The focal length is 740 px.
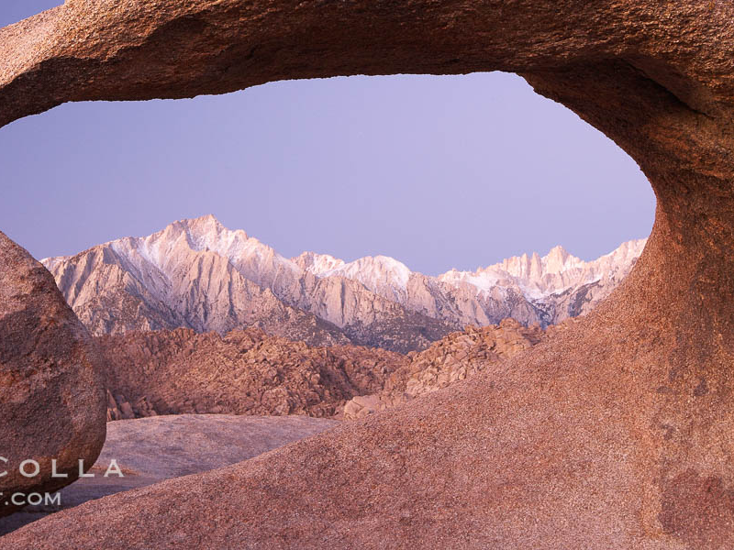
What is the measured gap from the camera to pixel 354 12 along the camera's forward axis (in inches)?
107

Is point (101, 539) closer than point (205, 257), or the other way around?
point (101, 539)

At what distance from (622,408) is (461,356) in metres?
8.56

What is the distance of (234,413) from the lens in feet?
46.1

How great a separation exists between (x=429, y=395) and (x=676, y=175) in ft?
7.12

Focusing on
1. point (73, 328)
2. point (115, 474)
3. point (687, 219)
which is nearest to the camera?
point (687, 219)

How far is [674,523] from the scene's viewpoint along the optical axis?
12.7ft

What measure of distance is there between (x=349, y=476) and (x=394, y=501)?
0.32 metres

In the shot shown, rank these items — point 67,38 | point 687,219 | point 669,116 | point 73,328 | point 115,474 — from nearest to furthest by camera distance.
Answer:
point 67,38 < point 669,116 < point 687,219 < point 73,328 < point 115,474

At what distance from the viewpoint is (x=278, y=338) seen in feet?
55.9

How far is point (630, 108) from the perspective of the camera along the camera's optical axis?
358 centimetres

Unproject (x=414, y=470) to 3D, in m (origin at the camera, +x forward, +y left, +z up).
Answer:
(4.26, -0.27, -1.12)

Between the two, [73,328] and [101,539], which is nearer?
[101,539]

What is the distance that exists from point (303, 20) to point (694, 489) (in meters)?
3.13

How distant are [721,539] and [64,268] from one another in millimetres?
28681

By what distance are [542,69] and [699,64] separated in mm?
684

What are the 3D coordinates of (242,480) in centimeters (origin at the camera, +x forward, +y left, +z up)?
(407, 69, -114)

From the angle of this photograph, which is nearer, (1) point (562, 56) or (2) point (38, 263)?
(1) point (562, 56)

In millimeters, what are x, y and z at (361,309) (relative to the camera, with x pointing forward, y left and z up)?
(32359, 278, -1503)

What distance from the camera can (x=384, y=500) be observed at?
405 centimetres

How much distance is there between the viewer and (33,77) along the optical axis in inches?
110

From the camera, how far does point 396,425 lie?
460 centimetres

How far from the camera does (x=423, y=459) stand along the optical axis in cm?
434
